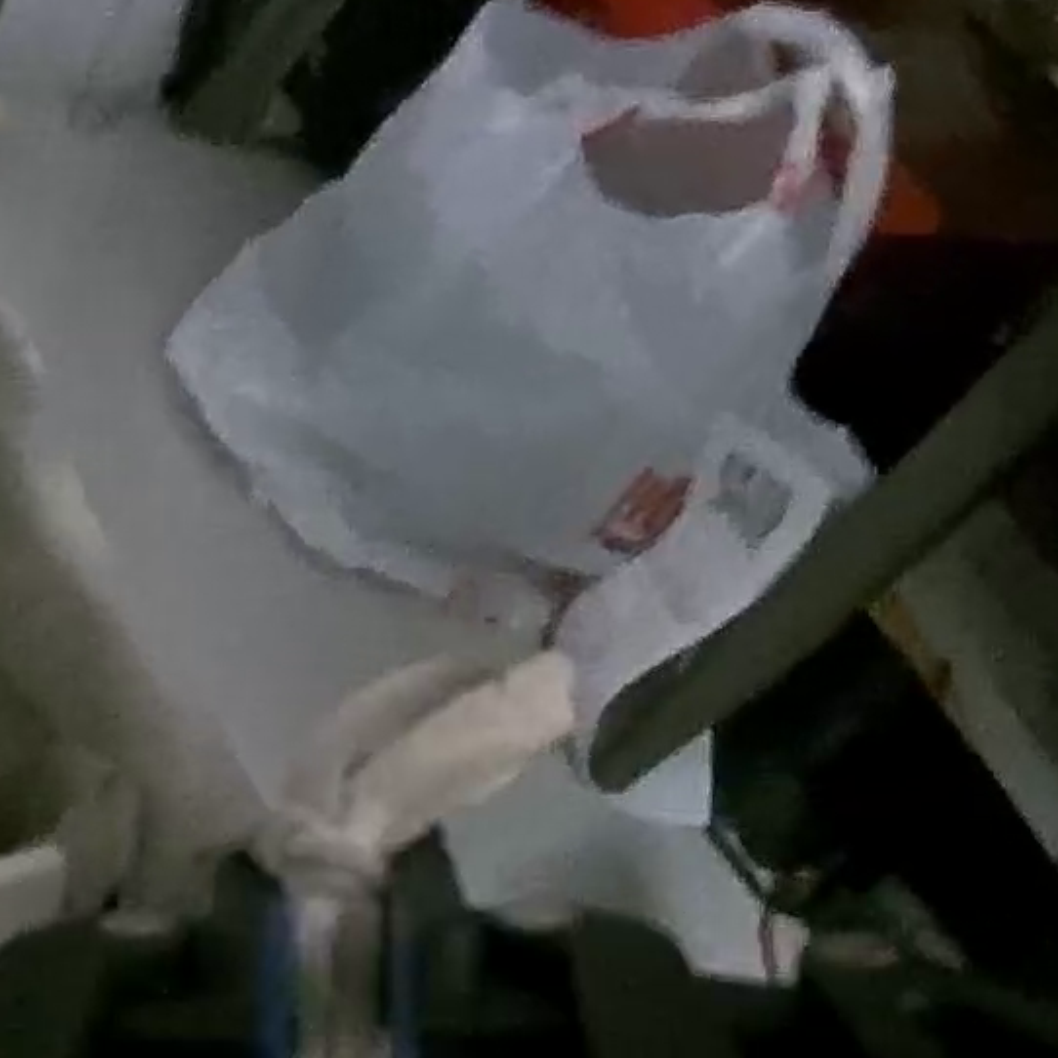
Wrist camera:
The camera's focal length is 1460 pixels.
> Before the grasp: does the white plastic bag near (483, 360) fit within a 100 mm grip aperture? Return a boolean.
False
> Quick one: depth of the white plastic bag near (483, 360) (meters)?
0.492
